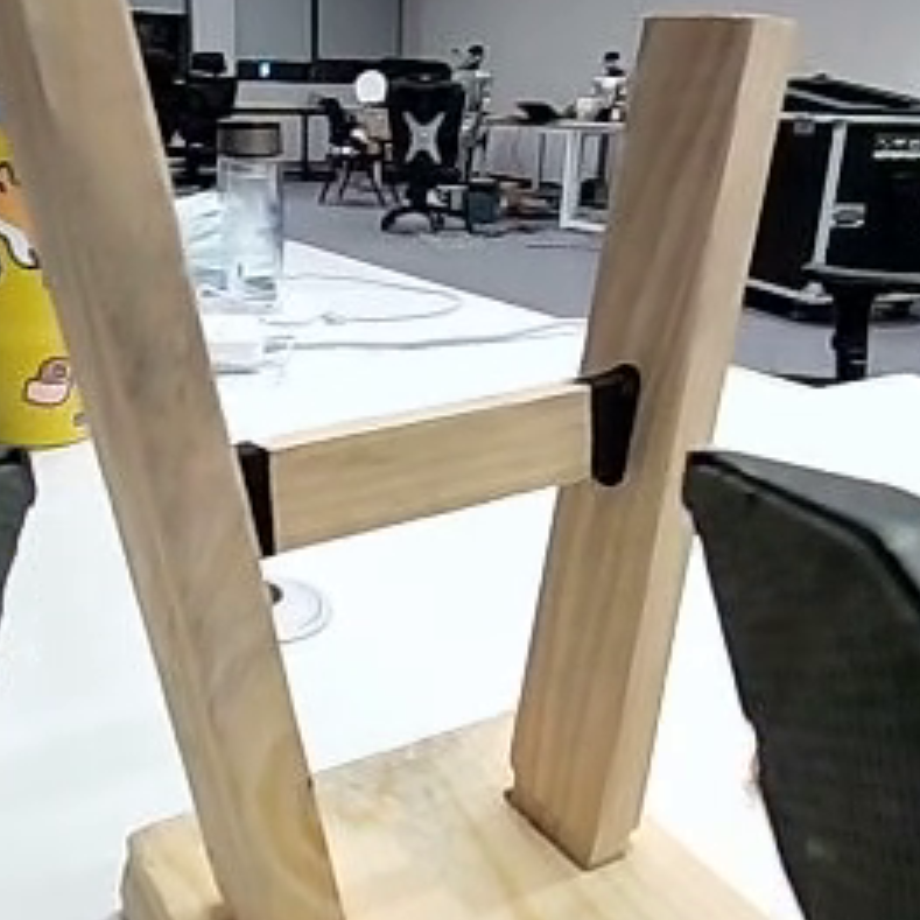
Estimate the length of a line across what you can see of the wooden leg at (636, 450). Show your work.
Physical size ≈ 21.5 cm
Edges: (558, 845), (723, 18)
Size in the image = √((723 − 558)² + (845 − 18)²) = 843 px
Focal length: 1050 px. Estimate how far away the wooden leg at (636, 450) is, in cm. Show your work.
Depth = focal length × physical size / size in the image = 1050 × 21.5 / 843 = 26.8 cm
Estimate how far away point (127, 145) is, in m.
0.181
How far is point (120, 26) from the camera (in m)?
0.176
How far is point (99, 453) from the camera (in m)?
0.213
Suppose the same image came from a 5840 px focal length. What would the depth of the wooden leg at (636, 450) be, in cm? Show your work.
Depth = focal length × physical size / size in the image = 5840 × 21.5 / 843 = 148.9 cm
